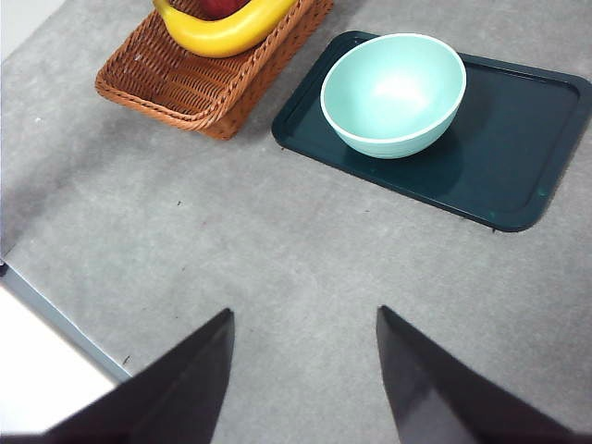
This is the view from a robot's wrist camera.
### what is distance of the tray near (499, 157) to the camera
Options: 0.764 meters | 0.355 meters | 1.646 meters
0.355 meters

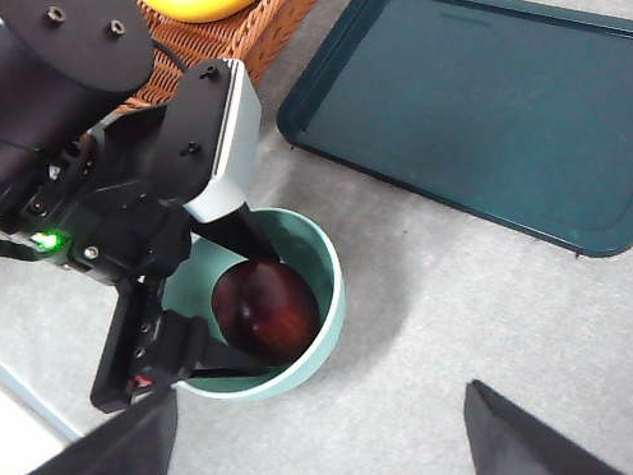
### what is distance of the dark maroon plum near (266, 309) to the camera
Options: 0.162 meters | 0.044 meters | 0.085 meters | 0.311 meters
0.311 meters

